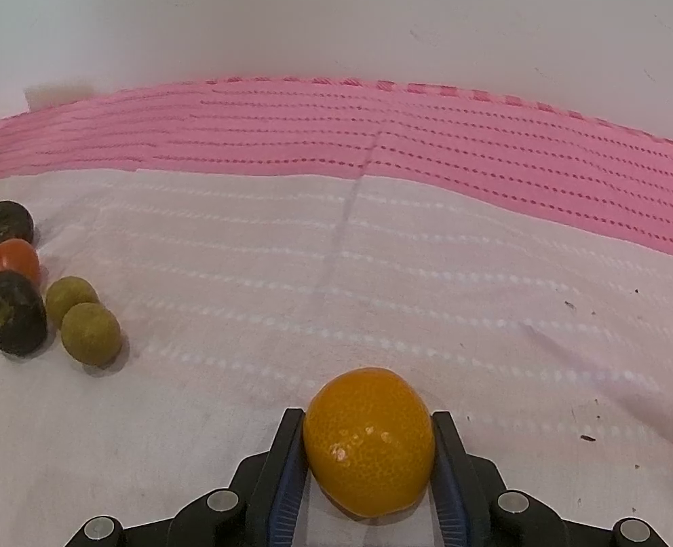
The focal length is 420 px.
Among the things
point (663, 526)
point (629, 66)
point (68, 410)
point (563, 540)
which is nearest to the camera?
point (563, 540)

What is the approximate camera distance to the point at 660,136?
0.272 m

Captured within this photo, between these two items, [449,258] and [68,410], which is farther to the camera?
[449,258]

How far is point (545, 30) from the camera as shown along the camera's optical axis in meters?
0.254

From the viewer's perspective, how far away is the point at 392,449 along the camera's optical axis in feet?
0.311

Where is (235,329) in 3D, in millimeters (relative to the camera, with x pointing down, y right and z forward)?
(21, -38, 154)

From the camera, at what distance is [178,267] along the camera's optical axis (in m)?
0.180

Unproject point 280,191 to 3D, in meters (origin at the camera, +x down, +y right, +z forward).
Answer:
(-0.043, -0.029, 0.214)

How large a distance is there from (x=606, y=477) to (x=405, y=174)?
172mm

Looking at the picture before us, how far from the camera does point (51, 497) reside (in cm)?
10.6

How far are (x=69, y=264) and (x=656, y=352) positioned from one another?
0.281 m

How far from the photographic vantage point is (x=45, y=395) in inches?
5.32

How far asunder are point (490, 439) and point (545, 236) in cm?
11.1

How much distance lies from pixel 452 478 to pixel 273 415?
6.6 cm

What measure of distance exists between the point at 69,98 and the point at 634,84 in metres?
0.563

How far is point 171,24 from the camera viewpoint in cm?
31.4

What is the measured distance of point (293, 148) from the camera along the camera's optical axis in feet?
0.801

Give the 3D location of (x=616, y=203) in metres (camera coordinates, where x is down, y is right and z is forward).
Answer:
(-0.046, 0.164, 0.207)

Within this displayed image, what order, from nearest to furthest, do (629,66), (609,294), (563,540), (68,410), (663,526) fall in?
1. (563,540)
2. (663,526)
3. (68,410)
4. (609,294)
5. (629,66)

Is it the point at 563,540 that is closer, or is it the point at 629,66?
the point at 563,540

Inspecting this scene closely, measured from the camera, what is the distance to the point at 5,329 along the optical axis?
0.443 ft

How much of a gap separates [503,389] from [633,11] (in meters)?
0.311

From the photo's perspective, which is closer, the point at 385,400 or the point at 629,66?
the point at 385,400
